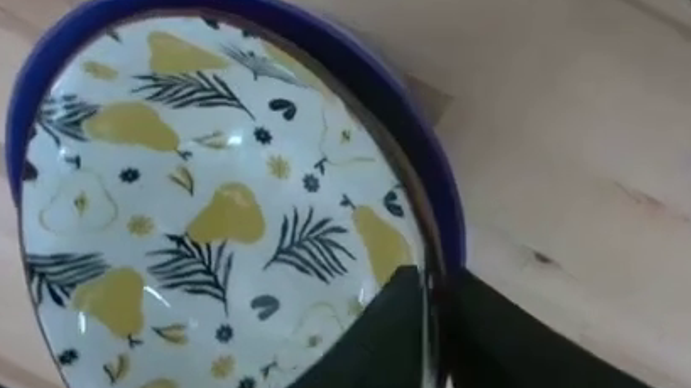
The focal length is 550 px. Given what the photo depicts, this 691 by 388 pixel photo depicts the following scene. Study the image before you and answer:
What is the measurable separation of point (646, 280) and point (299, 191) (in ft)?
0.352

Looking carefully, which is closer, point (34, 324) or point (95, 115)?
point (95, 115)

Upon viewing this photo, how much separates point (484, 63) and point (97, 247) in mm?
116

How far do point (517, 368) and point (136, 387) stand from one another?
0.120 metres

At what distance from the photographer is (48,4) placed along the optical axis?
17.4 cm

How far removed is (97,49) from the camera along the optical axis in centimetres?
12.9

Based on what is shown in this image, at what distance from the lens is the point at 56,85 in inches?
5.30

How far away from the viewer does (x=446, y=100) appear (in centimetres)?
15.3

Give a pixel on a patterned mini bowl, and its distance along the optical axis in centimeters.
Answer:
(198, 230), 15.6 centimeters

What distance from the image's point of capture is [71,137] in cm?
14.3

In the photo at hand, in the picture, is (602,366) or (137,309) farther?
(137,309)

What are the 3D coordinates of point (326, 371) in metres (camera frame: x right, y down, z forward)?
(-0.002, 0.021, 0.065)

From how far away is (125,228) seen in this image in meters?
0.154

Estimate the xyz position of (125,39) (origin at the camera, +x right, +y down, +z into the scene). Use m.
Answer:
(-0.049, -0.035, 0.127)

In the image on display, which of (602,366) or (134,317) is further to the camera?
(134,317)

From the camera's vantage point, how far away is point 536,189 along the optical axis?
15.8 centimetres

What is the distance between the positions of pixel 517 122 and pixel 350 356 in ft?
0.336

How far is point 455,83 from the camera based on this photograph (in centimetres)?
15.0
